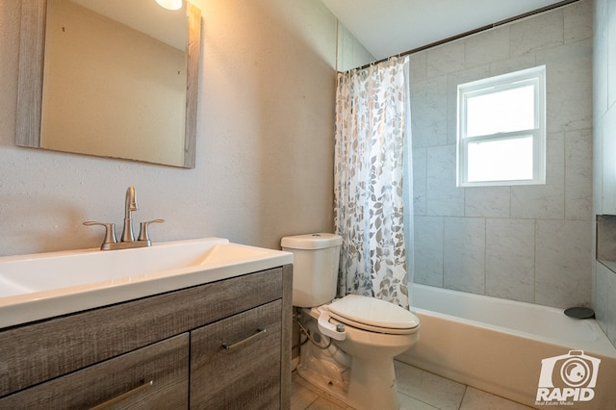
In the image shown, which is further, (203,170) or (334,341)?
(334,341)

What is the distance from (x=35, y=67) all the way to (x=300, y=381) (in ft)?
6.02

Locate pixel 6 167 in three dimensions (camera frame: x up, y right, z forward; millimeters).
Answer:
(106, -861, 735)

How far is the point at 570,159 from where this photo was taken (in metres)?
1.78

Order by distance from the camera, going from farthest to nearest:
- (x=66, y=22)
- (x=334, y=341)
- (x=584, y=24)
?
(x=584, y=24) → (x=334, y=341) → (x=66, y=22)

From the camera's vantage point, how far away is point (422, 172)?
7.77 feet

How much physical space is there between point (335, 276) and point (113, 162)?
1229mm

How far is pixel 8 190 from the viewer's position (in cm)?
74

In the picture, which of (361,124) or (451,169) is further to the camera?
(451,169)

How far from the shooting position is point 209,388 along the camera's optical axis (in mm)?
683

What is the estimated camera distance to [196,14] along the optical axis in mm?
1120

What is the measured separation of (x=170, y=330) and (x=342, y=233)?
4.54 feet

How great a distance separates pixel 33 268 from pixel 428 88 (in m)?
2.76

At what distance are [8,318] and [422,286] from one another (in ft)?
8.11

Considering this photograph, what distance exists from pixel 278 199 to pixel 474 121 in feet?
6.18

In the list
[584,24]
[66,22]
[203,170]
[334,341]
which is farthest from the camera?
[584,24]

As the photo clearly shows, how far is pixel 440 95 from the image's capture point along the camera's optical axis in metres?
2.28

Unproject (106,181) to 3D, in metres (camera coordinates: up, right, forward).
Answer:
(0.08, -0.71, 0.91)

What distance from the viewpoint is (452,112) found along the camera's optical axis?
2223 millimetres

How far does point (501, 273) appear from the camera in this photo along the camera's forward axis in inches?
78.7

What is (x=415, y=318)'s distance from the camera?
1.27 m

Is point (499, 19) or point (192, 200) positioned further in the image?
point (499, 19)

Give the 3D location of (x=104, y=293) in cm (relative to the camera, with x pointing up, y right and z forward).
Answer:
(-17, -40, 50)
